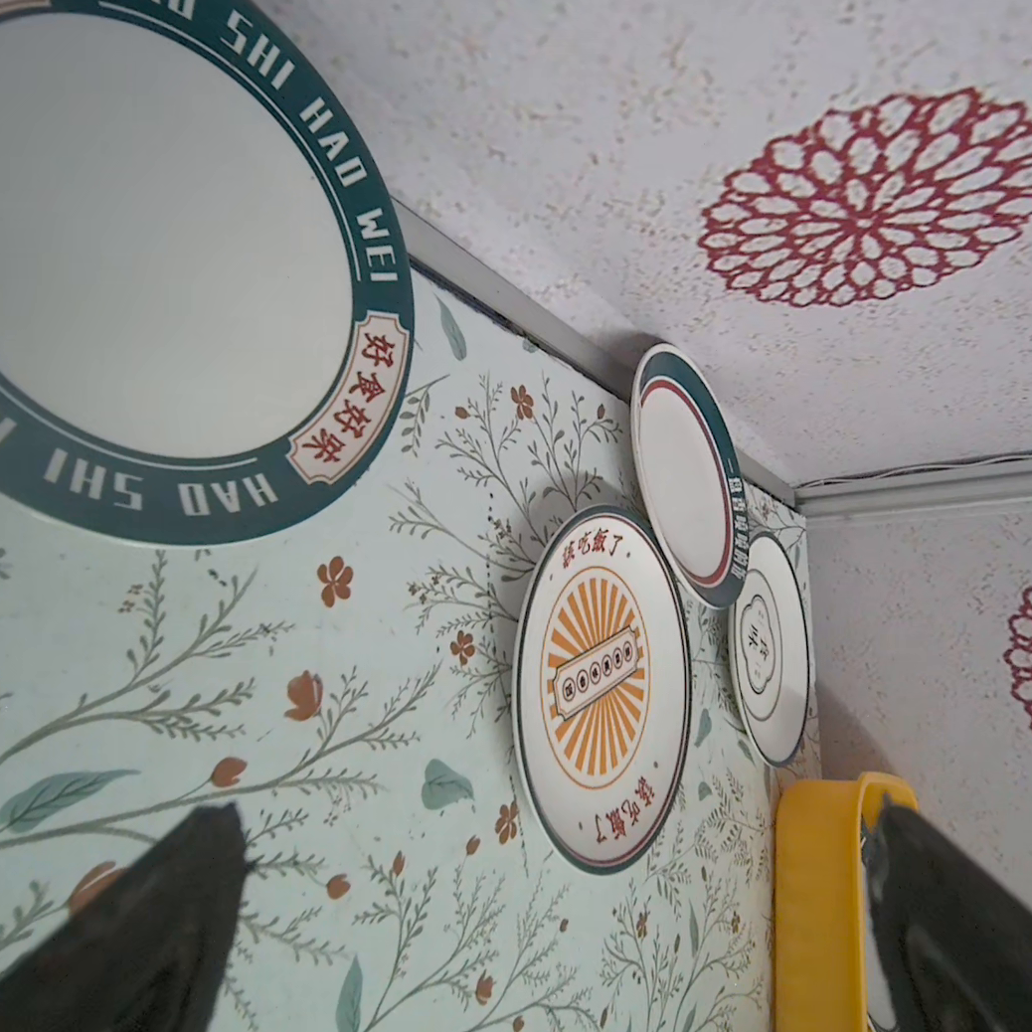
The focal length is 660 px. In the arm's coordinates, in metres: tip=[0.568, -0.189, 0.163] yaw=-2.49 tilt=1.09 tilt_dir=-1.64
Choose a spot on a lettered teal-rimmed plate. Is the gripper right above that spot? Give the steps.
Lettered teal-rimmed plate: pixel (76, 204)
Spot straight below the gripper: (99, 756)
Offset right in the image: about -0.032 m
Offset up in the image: about 0.146 m
Image right, in the arm's axes = (cos(yaw), sin(yaw)) = (cos(-2.49), sin(-2.49)) = (-0.795, -0.606)
Image up, in the arm's axes = (-sin(yaw), cos(yaw)) = (0.606, -0.795)
Move = offset right * image right + offset up * image up = -0.032 * (-0.795, -0.606) + 0.146 * (0.606, -0.795) = (0.114, -0.097) m
Goal = tip + move = (0.568, -0.189) + (0.114, -0.097) = (0.682, -0.286) m
Distance to move = sqrt(0.114^2 + (-0.097)^2) = 0.150 m
Lined up (within 0.02 m)? 0.150 >= 0.02, so no
